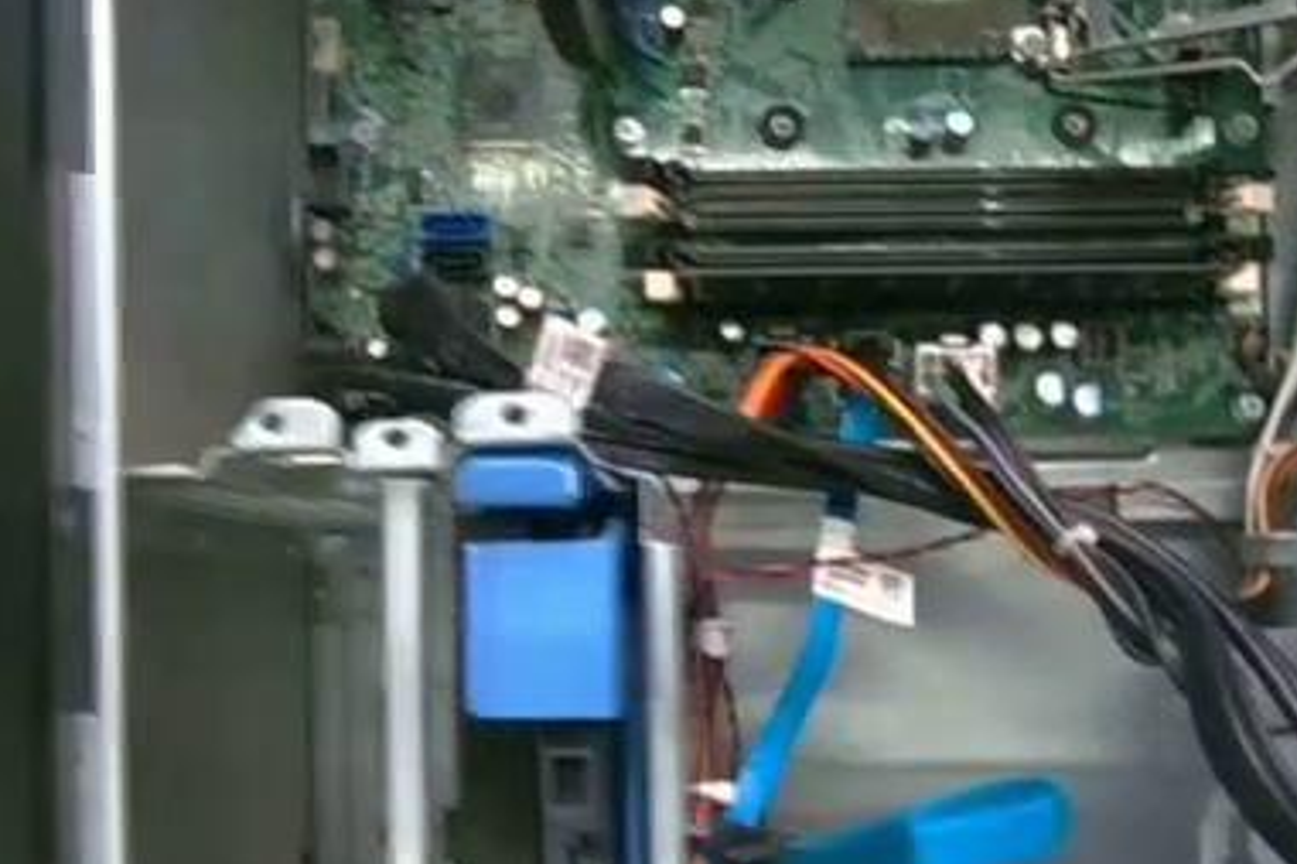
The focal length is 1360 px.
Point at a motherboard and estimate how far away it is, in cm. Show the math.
Position in the image: (711, 59)
Edge pixels: (312, 102), (1267, 102)
Apparent size = 1267 - 312 = 955 px
Actual size ≈ 24.3 cm
Distance from the camera = focal length × actual size / apparent size = 1360 × 24.3 / 955 = 34.6 cm
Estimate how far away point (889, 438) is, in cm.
30.5
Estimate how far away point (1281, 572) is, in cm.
32.1
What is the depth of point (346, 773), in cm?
35.4
